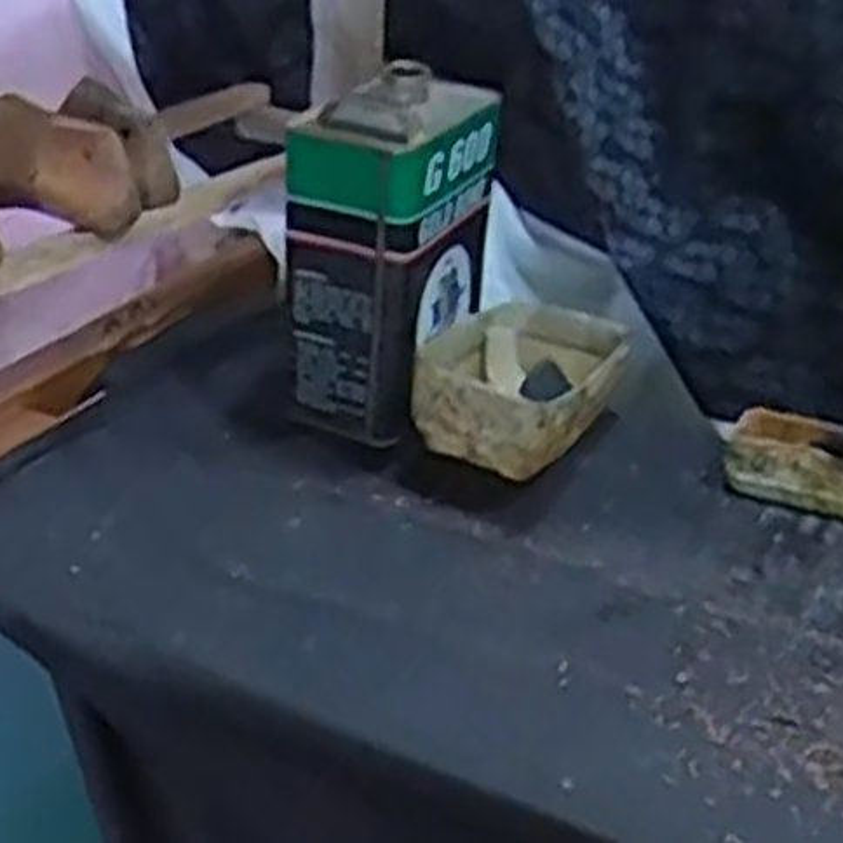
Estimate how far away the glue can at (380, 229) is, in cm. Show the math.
Opposite edges: (404, 59), (361, 443)
Real size ≈ 30.4 cm
Size in the image = √((404 − 361)² + (443 − 59)²) = 386 px
Focal length ≈ 1330 px
Depth = focal length × real size / size in the image = 1330 × 30.4 / 386 = 104.7 cm
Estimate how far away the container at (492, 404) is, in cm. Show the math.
Opposite edges: (413, 375), (623, 375)
Real size ≈ 16.6 cm
Size in the image = 623 − 413 = 210 px
Depth = focal length × real size / size in the image = 1330 × 16.6 / 210 = 105.1 cm
